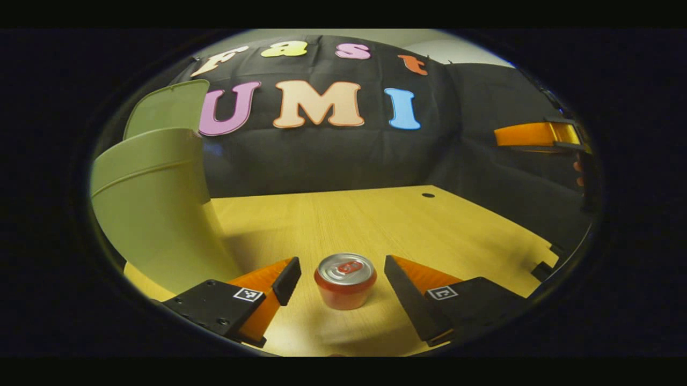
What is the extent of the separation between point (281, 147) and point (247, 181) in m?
0.23

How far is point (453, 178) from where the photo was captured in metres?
0.84

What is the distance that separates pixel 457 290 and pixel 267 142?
709 mm

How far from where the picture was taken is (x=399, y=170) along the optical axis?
76.3cm

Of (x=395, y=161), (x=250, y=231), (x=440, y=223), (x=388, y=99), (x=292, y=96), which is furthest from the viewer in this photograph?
(x=395, y=161)

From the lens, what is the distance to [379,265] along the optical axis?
0.963ft

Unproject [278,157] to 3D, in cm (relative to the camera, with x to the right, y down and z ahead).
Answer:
(-26.4, -17.3, 63.3)

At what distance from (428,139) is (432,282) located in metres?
0.81

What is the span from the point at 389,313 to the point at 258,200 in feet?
2.07

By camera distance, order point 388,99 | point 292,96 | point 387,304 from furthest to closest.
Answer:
point 388,99
point 292,96
point 387,304

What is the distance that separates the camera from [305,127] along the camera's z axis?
0.60 meters

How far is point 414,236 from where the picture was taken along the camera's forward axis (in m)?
0.40

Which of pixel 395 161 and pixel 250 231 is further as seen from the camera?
pixel 395 161

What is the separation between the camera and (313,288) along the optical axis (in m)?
0.23

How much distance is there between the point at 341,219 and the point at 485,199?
79.2 centimetres

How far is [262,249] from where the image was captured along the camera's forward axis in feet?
1.08

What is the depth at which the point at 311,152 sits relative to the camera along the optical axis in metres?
0.65

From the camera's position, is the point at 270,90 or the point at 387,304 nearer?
the point at 387,304

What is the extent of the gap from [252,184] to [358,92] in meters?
0.63

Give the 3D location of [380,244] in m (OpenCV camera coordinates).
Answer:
(0.085, 0.129, 0.367)

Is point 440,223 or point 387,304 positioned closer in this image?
point 387,304

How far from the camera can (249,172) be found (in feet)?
2.09

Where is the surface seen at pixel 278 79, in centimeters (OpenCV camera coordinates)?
(-25.9, -52.2, 48.1)
